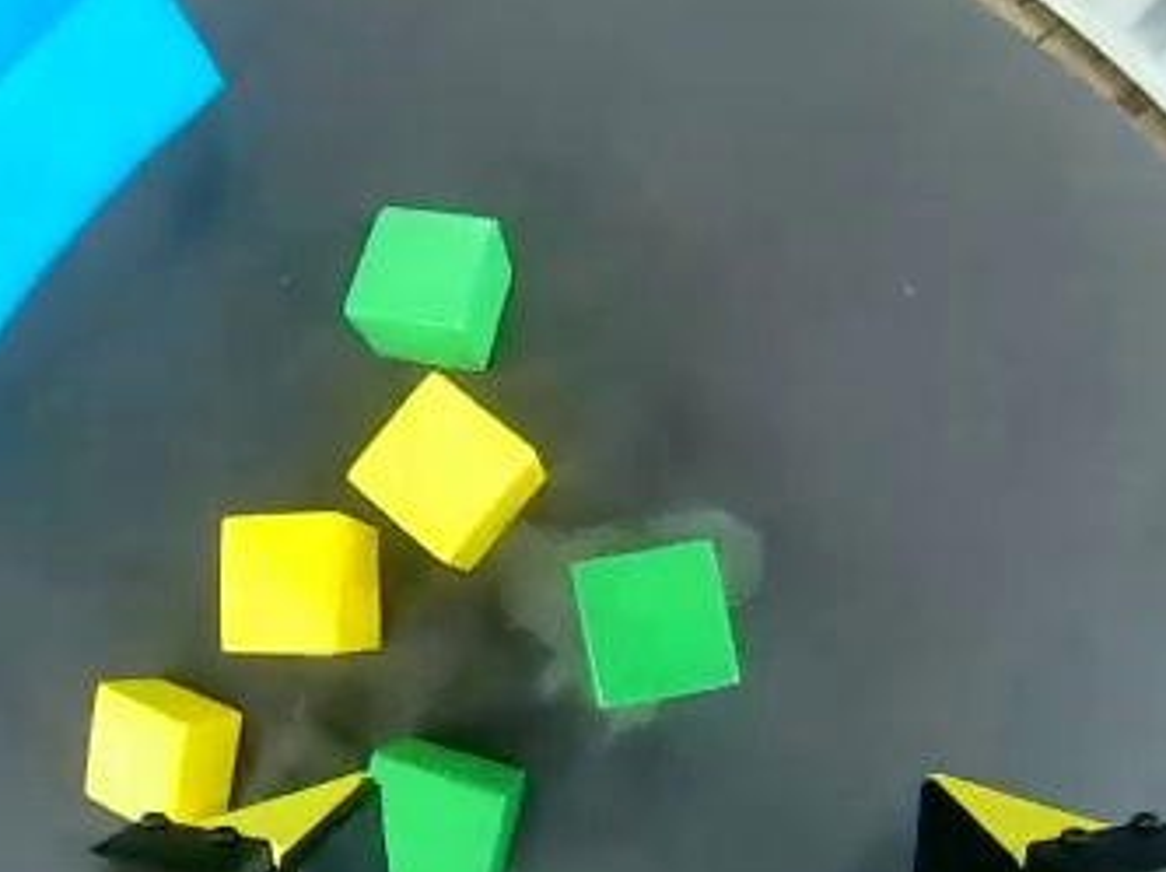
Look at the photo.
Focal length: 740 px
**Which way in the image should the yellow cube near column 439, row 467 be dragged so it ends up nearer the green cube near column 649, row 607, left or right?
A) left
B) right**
B

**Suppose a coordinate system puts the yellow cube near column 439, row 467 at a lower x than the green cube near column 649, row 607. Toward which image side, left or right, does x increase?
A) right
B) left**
A

